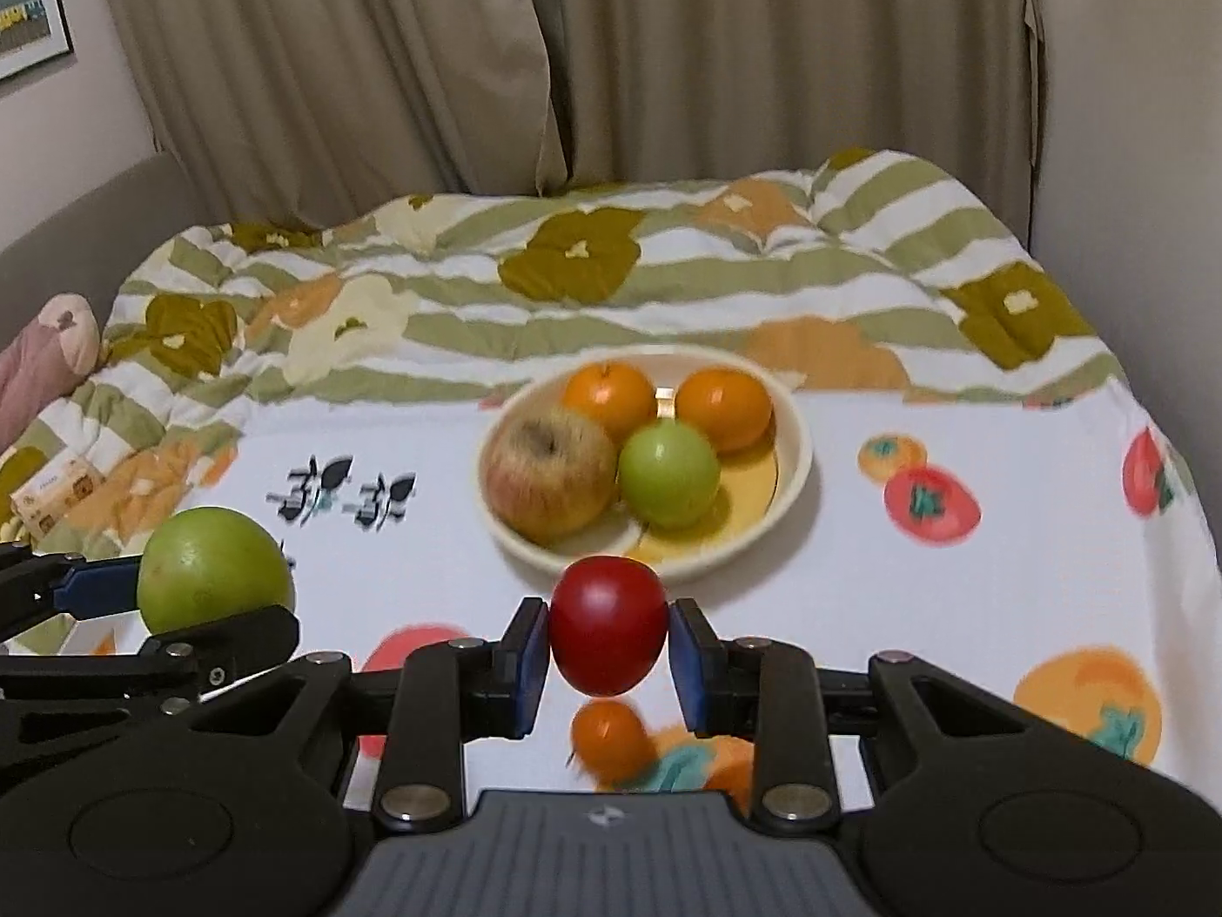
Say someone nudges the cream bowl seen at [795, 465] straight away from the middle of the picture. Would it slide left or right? right
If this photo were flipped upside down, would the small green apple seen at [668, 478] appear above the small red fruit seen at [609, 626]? no
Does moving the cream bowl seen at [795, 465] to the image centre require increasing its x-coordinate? no
